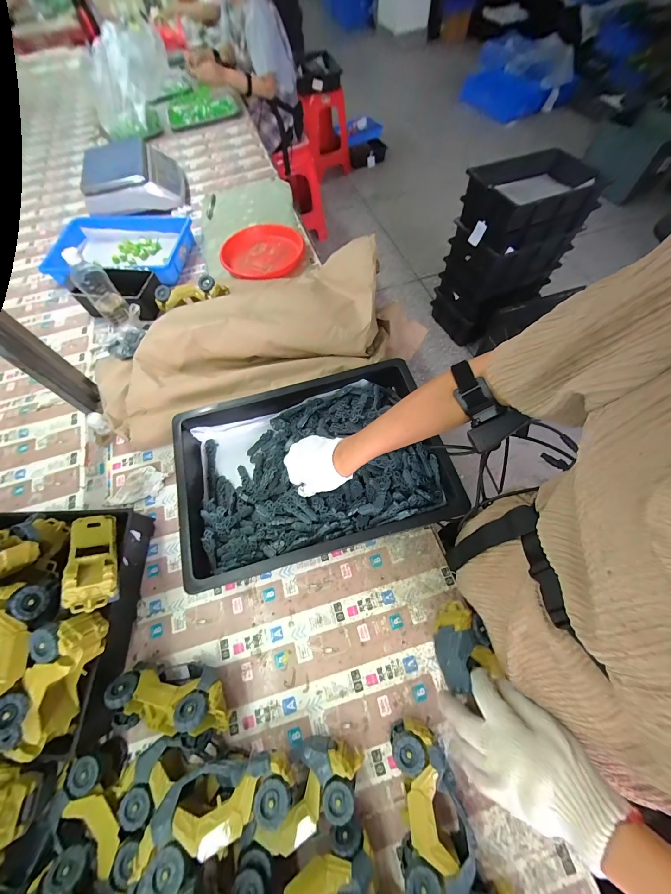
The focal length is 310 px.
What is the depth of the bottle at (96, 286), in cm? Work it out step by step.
Edges: (64, 249), (127, 321)
Real span ≈ 19.9 cm
Apparent span = sqrt((127 - 64)^2 + (321 - 249)^2) = 96 px
Distance from the camera = focal length * real span / apparent span = 310 * 19.9 / 96 = 64.3 cm
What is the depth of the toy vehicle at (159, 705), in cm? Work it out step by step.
Edges: (105, 705), (225, 699)
Real span ≈ 16.4 cm
Apparent span = sqrt((225 - 105)^2 + (705 - 699)^2) = 120 px
Distance from the camera = focal length * real span / apparent span = 310 * 16.4 / 120 = 42.4 cm
